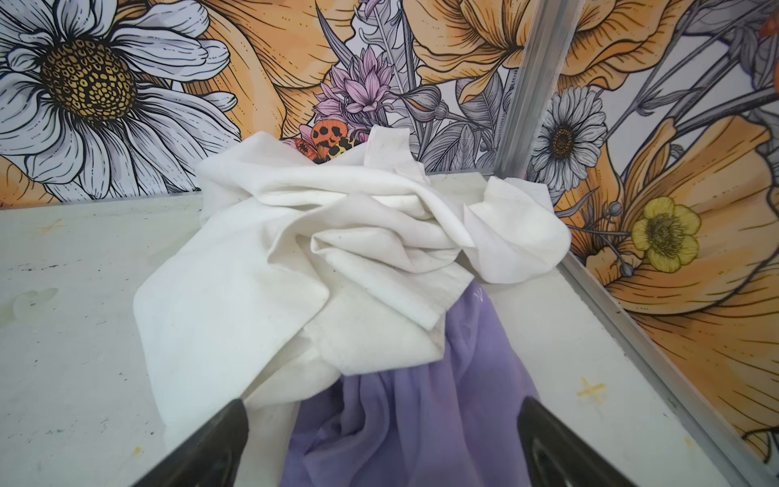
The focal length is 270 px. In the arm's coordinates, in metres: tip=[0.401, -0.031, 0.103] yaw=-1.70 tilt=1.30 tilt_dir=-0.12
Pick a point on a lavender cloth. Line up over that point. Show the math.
Lavender cloth: pixel (420, 425)
Going straight down, the gripper lands at: (381, 463)
Offset right in the image ≈ 0.018 m
Offset up in the image ≈ 0.009 m
Image right, in the arm's axes = (cos(yaw), sin(yaw)) = (cos(-1.70), sin(-1.70)) = (-0.129, -0.992)
Image up, in the arm's axes = (-sin(yaw), cos(yaw)) = (0.992, -0.129)
Move = offset right · image right + offset up · image up = 0.018 · (-0.129, -0.992) + 0.009 · (0.992, -0.129) = (0.007, -0.019) m
Target = tip + move = (0.401, -0.031) + (0.007, -0.019) = (0.408, -0.050) m
Distance to move = √(0.007² + (-0.019)²) = 0.02025 m
Lined up already (within 0.02 m)? 0.02025 ≥ 0.02, so no
